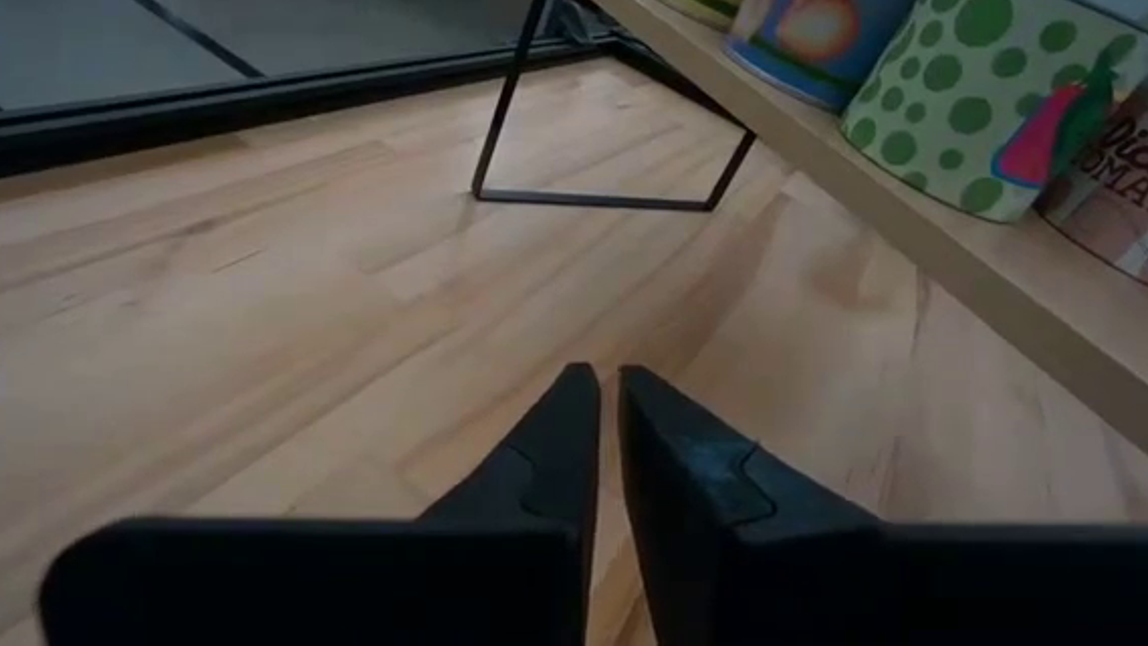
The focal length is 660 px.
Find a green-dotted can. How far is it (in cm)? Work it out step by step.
Location: (1005, 73)
Endpoints: (905, 27), (1084, 143)
Span in pixels = √((1084 − 905)² + (143 − 27)²) = 213 px
Physical span ≈ 5.9 cm
Depth = focal length × physical span / span in pixels = 660 × 5.9 / 213 = 18.3 cm
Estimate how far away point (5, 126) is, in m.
0.275
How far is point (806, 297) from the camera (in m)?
0.438
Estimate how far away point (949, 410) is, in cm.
38.6
